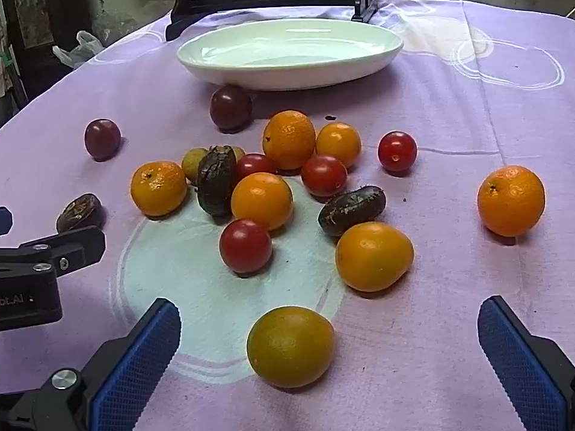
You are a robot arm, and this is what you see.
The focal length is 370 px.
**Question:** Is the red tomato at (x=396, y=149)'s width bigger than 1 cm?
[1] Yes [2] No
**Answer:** 1

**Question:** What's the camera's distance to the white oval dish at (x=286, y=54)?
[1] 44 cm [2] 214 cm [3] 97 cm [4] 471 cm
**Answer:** 1

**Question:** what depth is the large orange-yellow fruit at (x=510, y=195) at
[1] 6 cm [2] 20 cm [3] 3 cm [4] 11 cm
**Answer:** 2

